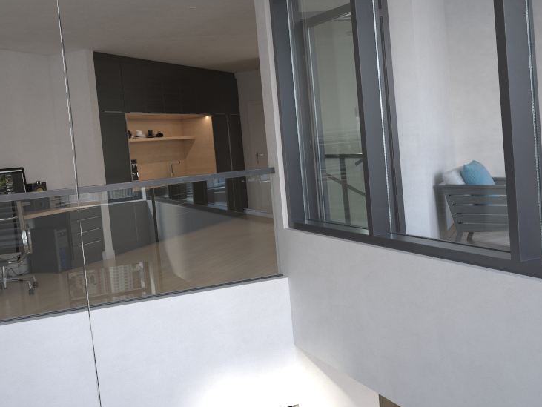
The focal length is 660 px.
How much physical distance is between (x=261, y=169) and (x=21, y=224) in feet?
6.17

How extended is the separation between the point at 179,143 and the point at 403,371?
8.14m

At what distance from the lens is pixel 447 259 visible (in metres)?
3.51

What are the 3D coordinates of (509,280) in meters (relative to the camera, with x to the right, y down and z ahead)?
(1.08, 0.35, 3.05)

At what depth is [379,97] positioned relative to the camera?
13.5ft

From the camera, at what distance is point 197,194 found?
5139mm

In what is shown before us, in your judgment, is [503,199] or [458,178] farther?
[458,178]

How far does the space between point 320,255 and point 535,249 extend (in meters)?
1.93

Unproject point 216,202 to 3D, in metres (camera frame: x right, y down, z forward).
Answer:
(-0.43, -0.01, 5.21)

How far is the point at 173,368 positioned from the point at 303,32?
274cm

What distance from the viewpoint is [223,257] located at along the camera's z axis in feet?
17.2

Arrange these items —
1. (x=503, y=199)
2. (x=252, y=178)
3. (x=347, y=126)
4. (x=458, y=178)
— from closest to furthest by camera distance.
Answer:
1. (x=503, y=199)
2. (x=458, y=178)
3. (x=347, y=126)
4. (x=252, y=178)

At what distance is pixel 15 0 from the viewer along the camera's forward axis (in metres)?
5.46

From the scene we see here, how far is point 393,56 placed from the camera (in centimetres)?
395

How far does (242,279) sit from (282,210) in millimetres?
635

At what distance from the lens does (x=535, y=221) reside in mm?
3046

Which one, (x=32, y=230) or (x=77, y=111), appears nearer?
(x=32, y=230)

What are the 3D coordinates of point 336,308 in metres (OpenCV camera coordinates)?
(0.46, 0.73, 4.64)

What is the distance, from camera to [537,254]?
3.06 m

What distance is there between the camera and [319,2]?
15.4ft

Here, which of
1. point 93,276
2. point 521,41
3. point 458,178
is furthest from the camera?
point 93,276

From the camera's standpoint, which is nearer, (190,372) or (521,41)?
(521,41)

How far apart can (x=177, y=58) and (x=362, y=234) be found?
6361 mm
